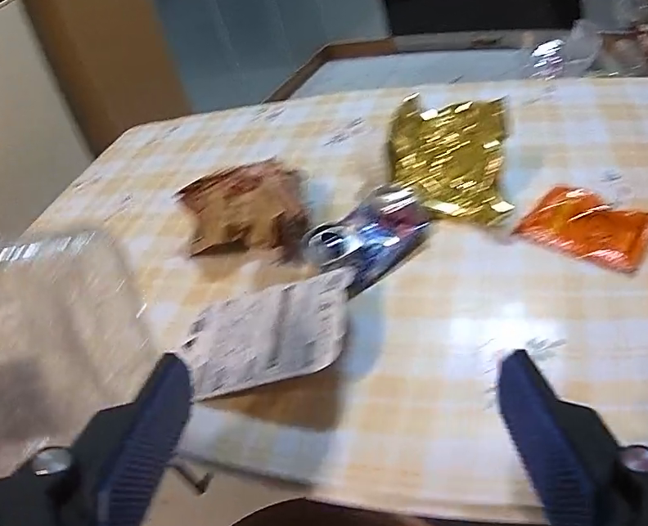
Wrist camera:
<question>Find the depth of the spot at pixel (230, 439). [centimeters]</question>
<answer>I'd say 35.5 centimeters.</answer>
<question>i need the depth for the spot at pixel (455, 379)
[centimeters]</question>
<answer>I'd say 34.2 centimeters.</answer>
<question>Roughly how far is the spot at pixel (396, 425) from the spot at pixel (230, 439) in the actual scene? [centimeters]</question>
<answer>The distance is about 12.3 centimeters.</answer>
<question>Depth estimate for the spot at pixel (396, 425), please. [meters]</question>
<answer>I'd say 0.329 meters.</answer>
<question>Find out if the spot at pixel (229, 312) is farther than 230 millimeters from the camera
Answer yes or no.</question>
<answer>yes</answer>
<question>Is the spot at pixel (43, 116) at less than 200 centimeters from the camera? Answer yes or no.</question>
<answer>yes</answer>
